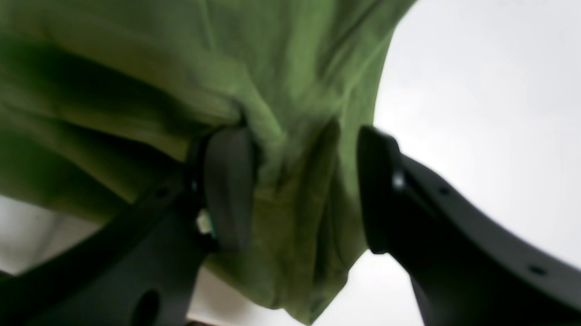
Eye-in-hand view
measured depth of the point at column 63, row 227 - 13.3 cm.
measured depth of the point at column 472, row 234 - 5.9 cm.
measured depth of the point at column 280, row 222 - 12.6 cm.
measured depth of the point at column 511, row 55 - 14.7 cm.
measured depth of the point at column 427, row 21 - 14.4 cm.
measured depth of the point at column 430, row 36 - 14.5 cm.
